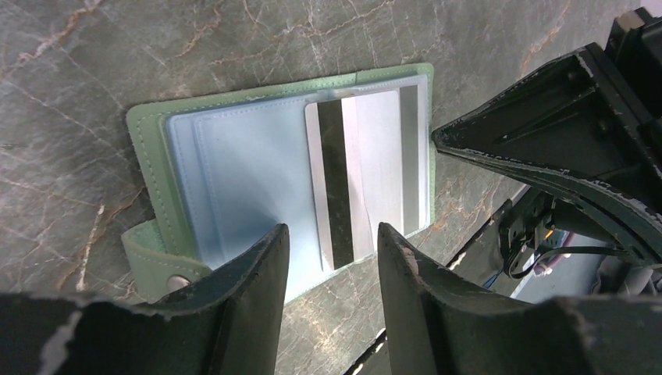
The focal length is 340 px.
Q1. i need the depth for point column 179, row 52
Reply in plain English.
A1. The depth at point column 179, row 52 is 11.9 centimetres.

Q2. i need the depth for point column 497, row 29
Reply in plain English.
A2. The depth at point column 497, row 29 is 23.9 centimetres.

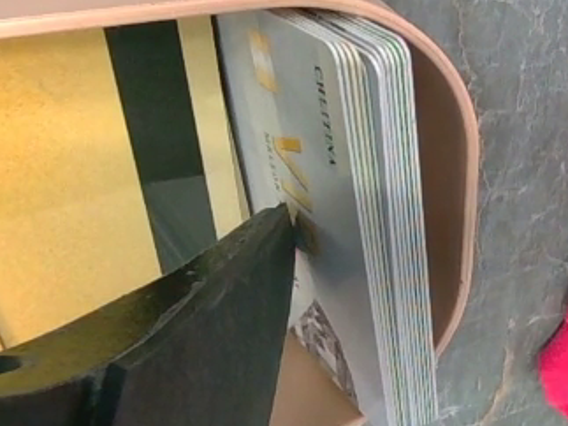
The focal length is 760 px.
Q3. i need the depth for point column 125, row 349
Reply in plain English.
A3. The depth at point column 125, row 349 is 8.6 centimetres.

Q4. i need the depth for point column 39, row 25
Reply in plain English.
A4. The depth at point column 39, row 25 is 11.2 centimetres.

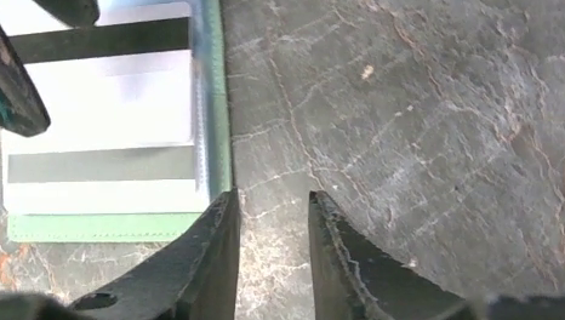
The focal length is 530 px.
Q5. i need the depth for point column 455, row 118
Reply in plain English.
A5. The depth at point column 455, row 118 is 18.8 centimetres.

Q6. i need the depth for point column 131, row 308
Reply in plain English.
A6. The depth at point column 131, row 308 is 7.1 centimetres.

